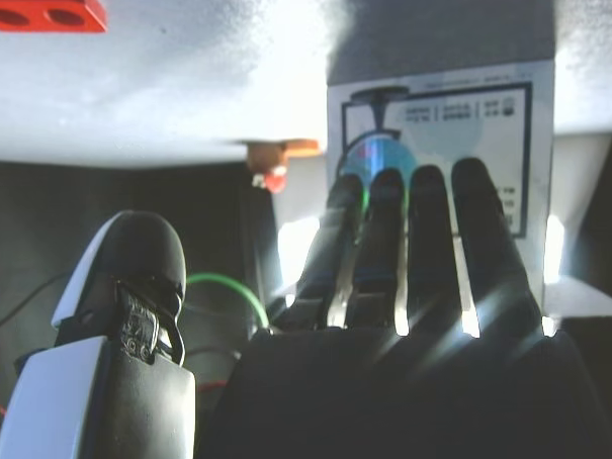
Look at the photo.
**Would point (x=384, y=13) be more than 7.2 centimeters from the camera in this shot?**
yes

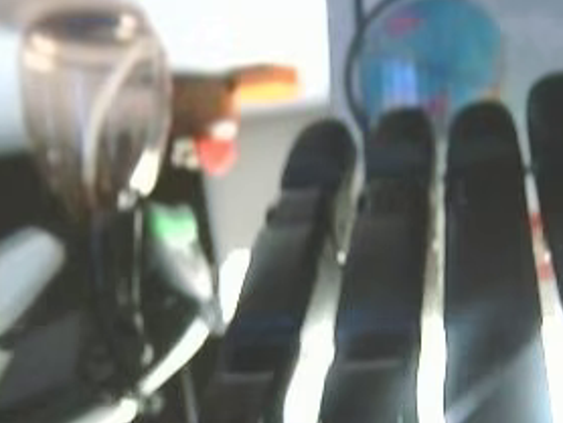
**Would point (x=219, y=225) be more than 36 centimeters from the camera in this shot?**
yes

